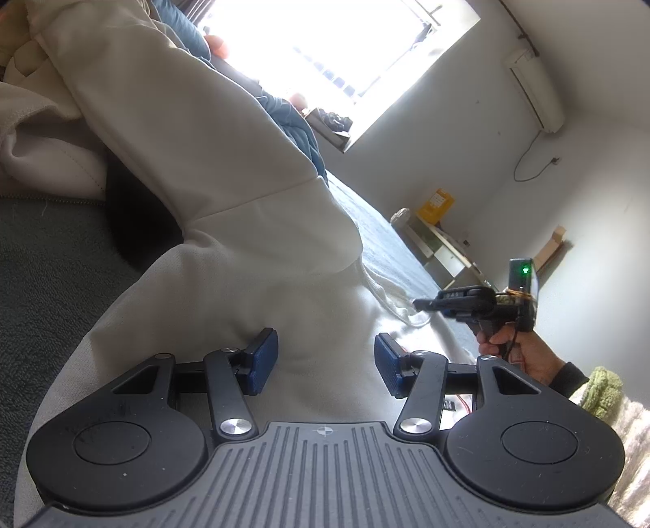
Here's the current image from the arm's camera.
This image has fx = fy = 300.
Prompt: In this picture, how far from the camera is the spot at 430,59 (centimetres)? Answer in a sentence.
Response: The spot at 430,59 sits 180.5 centimetres from the camera.

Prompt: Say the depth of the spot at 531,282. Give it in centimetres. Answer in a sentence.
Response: Looking through the camera, the spot at 531,282 is about 32.5 centimetres away.

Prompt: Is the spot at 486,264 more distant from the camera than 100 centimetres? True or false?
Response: True.

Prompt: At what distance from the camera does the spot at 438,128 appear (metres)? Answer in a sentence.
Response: The estimated depth of the spot at 438,128 from the camera is 1.996 metres.

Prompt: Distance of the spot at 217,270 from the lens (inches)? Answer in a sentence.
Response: The depth of the spot at 217,270 is 5.2 inches.

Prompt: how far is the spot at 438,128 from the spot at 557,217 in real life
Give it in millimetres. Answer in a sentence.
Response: The Euclidean distance from the spot at 557,217 to the spot at 438,128 measures 1104 millimetres.

